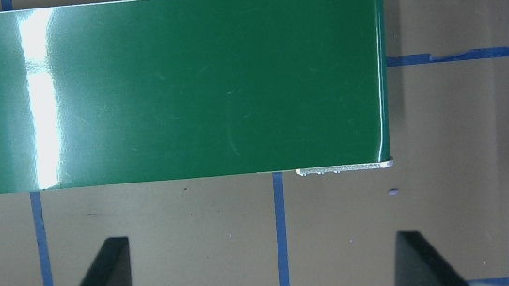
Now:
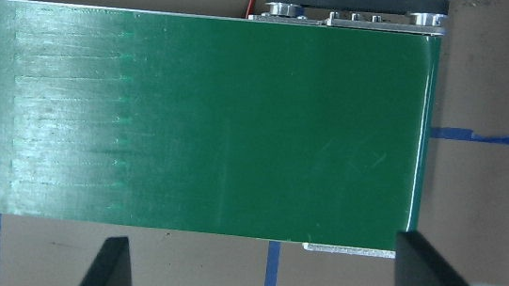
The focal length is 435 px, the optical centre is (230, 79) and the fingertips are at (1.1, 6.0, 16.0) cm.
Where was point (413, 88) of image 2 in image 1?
[366, 27]
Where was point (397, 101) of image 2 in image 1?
[354, 39]
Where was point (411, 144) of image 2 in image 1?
[373, 74]
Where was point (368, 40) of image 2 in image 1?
out of view
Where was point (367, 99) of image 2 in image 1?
[329, 42]
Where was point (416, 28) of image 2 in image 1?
out of view
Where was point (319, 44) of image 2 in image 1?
[280, 2]
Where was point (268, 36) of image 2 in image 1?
[236, 2]
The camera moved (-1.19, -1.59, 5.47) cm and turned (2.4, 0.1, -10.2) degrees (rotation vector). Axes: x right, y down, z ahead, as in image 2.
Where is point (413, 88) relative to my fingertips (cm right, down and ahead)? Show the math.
Match in image 1: (366, 27)
Lens distortion: small
Corrected for the turn = (366, 27) rotated by (-2.4, -0.1, 10.2) degrees = (370, 70)
Shift in x = 370 − 413 = -43 px
Pixels from centre = 370 − 230 = 140 px
Depth = (focal length × move right − pixels from centre × move ahead) ÷ shift = (435 × (-1.19) − 140 × 5.47) ÷ (-43) = (-517.65 − 765.8) ÷ (-43) = -1283.45 ÷ (-43) = 29.8 cm
Right of the camera = (x − centre x) × depth ÷ focal length = (413 − 230) × 29.8 ÷ 435 = 12.5 cm
Down from the camera = (y − centre y) × depth ÷ focal length = (88 − 79) × 29.8 ÷ 435 = 0.6 cm
From the fingertips = (right, down, depth) − fingertips = (12.5, 0.6, 29.8) − (1.1, 6.0, 16.0) = (11.4, -5.4, 13.8) cm
Between the fingers? no
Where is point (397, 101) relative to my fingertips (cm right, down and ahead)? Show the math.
Match in image 1: (354, 39)
Lens distortion: small
Corrected for the turn = (354, 39) rotated by (-2.4, -0.1, 10.2) degrees = (356, 80)
Shift in x = 356 − 397 = -41 px
Pixels from centre = 356 − 230 = 126 px
Depth = (focal length × move right − pixels from centre × move ahead) ÷ shift = (435 × (-1.19) − 126 × 5.47) ÷ (-41) = (-517.65 − 689.22) ÷ (-41) = -1206.87 ÷ (-41) = 29.4 cm
Right of the camera = (x − centre x) × depth ÷ focal length = (397 − 230) × 29.4 ÷ 435 = 11.3 cm
Down from the camera = (y − centre y) × depth ÷ focal length = (101 − 79) × 29.4 ÷ 435 = 1.5 cm
From the fingertips = (right, down, depth) − fingertips = (11.3, 1.5, 29.4) − (1.1, 6.0, 16.0) = (10.2, -4.5, 13.4) cm
Between the fingers? no
